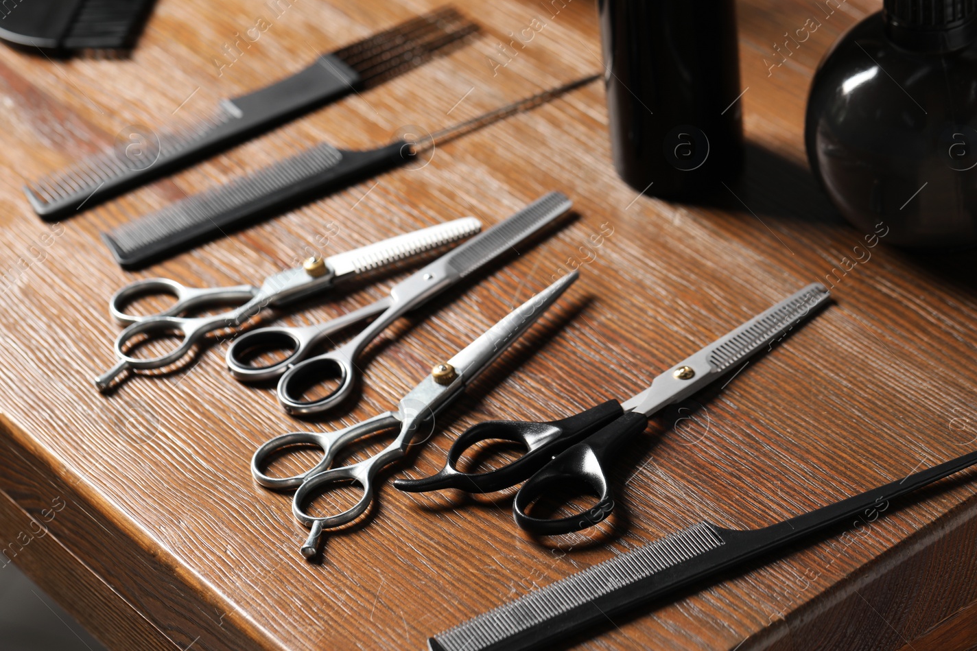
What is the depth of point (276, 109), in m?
1.269
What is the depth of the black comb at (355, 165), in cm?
122.1
